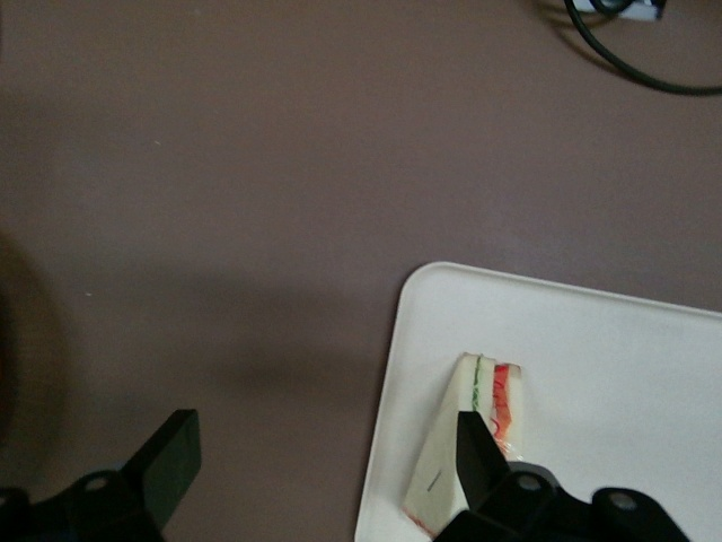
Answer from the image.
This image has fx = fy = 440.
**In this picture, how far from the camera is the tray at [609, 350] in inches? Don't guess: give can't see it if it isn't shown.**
Looks like 14.0 in.

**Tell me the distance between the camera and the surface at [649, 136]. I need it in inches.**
I'd say 13.8 in.

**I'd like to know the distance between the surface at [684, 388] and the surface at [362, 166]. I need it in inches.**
About 12.5 in.

